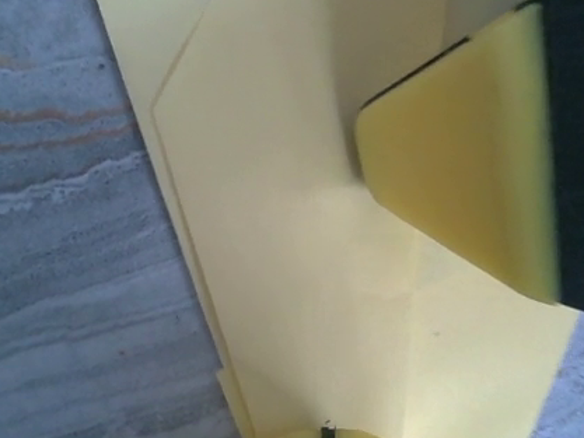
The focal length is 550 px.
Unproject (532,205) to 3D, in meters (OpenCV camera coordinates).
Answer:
(0.028, -0.002, 0.063)

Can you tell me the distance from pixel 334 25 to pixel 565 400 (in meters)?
0.100

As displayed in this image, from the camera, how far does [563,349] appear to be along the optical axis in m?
0.123

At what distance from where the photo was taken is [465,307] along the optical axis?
110 millimetres

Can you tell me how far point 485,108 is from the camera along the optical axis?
0.209ft

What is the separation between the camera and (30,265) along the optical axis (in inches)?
3.06

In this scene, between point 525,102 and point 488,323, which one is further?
point 488,323

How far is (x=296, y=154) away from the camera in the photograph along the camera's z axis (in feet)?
0.304

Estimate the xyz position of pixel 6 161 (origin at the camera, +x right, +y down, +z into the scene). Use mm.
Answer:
(-38, -8, 76)

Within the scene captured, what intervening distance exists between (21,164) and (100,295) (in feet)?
0.069

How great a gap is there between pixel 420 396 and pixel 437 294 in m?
0.021

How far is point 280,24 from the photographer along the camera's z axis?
0.295 feet

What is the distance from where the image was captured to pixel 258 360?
9.3 centimetres

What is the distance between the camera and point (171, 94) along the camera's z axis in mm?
84

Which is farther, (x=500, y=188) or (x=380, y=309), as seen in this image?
(x=380, y=309)

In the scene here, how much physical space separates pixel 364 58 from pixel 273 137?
0.022 m

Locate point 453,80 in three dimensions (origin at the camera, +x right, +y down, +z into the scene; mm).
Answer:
(20, -17, 67)

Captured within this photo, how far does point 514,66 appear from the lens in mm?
59

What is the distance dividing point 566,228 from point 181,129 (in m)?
0.055

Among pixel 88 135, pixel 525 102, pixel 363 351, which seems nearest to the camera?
pixel 525 102

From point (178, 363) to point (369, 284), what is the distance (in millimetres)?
36

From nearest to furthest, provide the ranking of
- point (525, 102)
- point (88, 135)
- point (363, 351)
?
point (525, 102) < point (88, 135) < point (363, 351)
